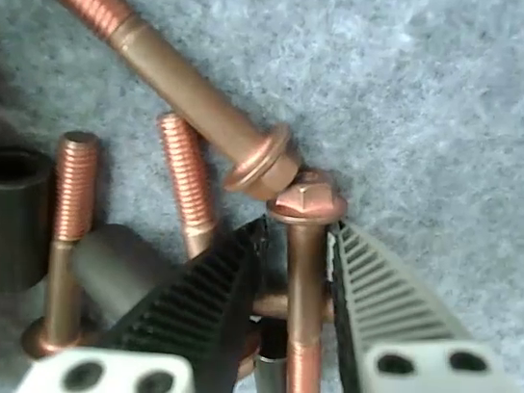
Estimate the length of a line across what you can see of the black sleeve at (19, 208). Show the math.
Actual size ≈ 3.8 cm
Edge pixels: (19, 147), (19, 291)
Size in the image = 291 - 147 = 144 px
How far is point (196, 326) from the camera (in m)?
0.089
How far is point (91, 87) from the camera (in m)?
0.102
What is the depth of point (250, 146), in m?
0.100
